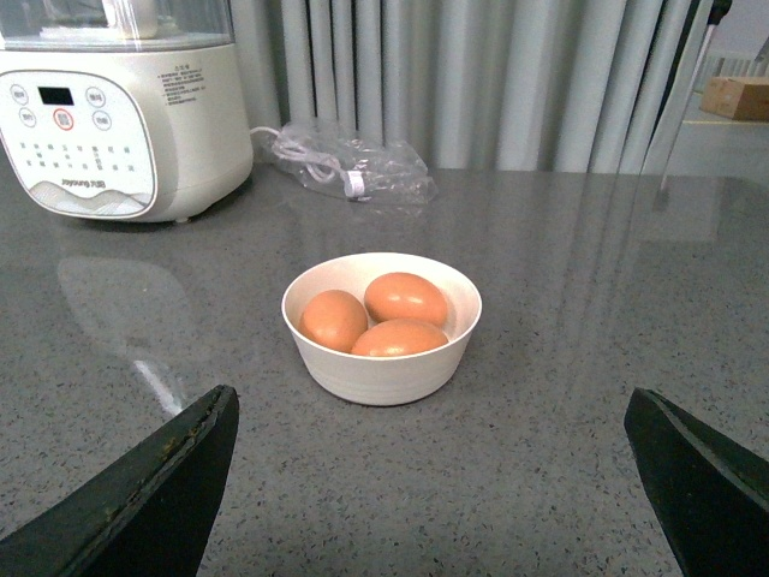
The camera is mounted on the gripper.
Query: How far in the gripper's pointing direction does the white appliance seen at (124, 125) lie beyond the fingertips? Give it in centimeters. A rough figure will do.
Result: Close to 36 centimeters.
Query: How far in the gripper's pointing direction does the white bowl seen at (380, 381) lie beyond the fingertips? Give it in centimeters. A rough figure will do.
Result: Close to 12 centimeters.
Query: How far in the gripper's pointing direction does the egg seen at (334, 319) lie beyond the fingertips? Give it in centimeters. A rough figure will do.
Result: Close to 16 centimeters.
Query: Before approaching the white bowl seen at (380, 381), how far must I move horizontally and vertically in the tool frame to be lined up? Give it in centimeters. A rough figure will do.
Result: Move 1 centimeter left and 10 centimeters down.
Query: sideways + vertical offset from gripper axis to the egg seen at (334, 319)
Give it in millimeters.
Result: Go 38 millimeters left and 84 millimeters down.
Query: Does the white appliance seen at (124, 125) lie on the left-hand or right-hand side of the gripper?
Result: That's left.
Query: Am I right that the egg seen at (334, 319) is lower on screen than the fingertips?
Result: No.
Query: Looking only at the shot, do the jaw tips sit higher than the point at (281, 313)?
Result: No.
